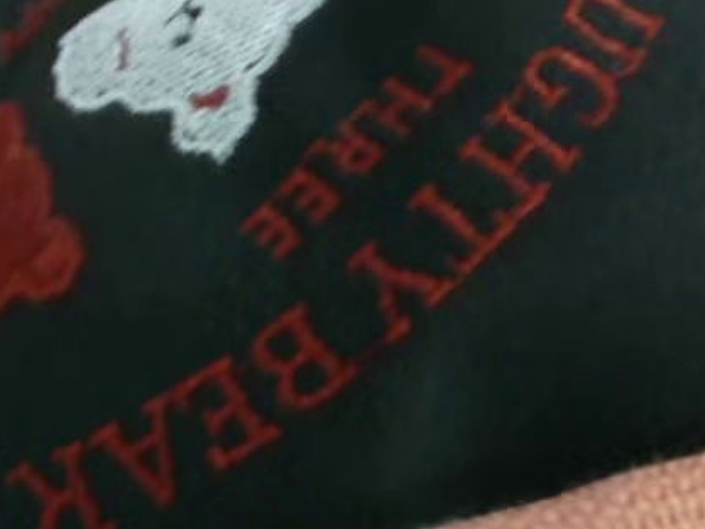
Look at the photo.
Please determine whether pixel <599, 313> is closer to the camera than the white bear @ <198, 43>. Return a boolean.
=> True
